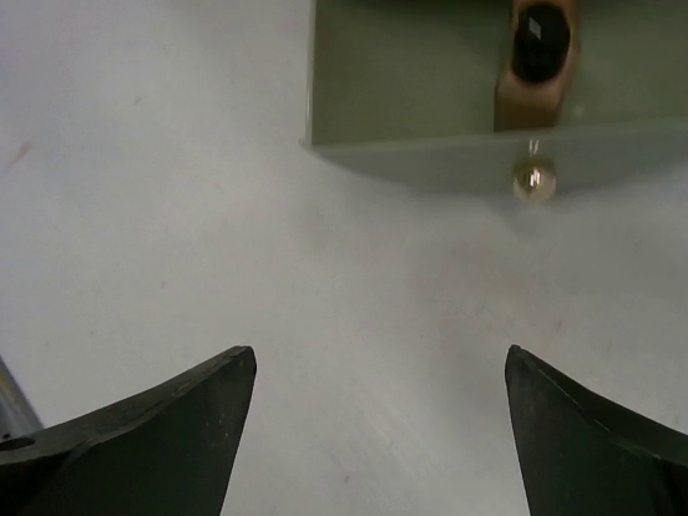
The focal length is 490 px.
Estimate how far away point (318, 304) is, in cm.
31.9
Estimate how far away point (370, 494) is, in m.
0.297
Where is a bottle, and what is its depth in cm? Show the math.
Pixel: (532, 86)
Opposite edges: (509, 59), (573, 72)
Size in pixels = √((573 - 509)² + (72 - 59)²) = 65 px
True size ≈ 3.0 cm
Distance from the camera = focal length · true size / size in pixels = 490 · 3.0 / 65 = 22.6 cm
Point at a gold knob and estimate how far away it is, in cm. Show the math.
Pixel: (536, 175)
Opposite edges: (535, 157), (535, 202)
Size in pixels = 202 - 157 = 45 px
True size ≈ 2.2 cm
Distance from the camera = focal length · true size / size in pixels = 490 · 2.2 / 45 = 24.0 cm
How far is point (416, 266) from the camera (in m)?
0.310
